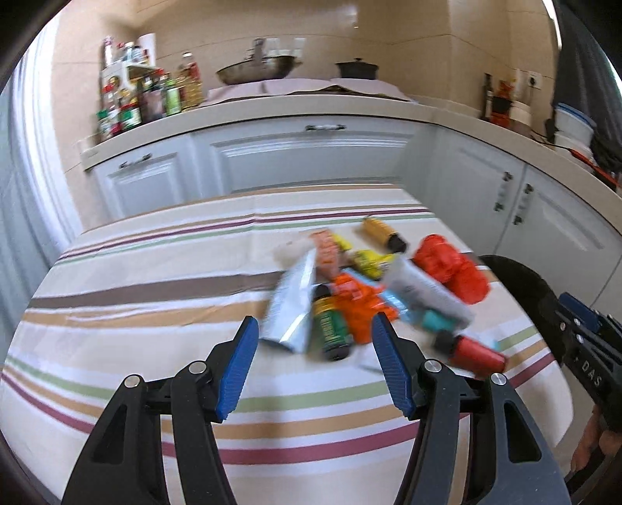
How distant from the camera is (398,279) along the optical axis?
21.8 cm

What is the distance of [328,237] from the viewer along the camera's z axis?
0.245m

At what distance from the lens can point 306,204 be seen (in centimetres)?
38.9

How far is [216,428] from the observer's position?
0.128 metres

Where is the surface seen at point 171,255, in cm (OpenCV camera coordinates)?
(-19.8, -0.7, 28.7)

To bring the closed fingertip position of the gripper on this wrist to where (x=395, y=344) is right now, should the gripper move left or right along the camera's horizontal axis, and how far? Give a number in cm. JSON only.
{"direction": "right", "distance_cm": 3.4}

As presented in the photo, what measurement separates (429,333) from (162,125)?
2.509ft

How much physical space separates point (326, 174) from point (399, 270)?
597 mm

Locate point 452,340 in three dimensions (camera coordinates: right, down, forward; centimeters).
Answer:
(11.3, 6.5, 16.4)

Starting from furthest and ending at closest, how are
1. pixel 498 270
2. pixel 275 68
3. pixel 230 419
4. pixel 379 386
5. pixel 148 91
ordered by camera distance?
pixel 275 68
pixel 148 91
pixel 498 270
pixel 379 386
pixel 230 419

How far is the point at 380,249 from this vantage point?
29.1 cm

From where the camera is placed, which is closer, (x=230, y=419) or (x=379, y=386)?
(x=230, y=419)

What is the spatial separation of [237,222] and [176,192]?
460mm

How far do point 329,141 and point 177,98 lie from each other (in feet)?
2.051

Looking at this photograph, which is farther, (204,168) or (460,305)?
(204,168)

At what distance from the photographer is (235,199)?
41.0 cm

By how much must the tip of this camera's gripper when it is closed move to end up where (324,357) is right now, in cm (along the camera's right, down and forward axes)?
(0.8, 4.2, 4.9)

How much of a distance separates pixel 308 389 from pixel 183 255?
239mm

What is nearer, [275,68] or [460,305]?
[460,305]

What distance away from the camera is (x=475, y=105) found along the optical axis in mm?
682

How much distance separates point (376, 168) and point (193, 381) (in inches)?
32.48

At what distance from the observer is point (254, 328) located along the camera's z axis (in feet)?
0.371

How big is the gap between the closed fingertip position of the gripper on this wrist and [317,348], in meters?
0.068

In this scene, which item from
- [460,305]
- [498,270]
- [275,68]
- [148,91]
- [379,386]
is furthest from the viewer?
[275,68]

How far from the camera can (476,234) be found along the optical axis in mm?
631

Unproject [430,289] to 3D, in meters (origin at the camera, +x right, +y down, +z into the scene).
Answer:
(0.105, 0.026, 0.198)

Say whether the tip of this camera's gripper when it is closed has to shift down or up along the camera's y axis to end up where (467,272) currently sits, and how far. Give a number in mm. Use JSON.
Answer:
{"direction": "up", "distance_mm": 23}
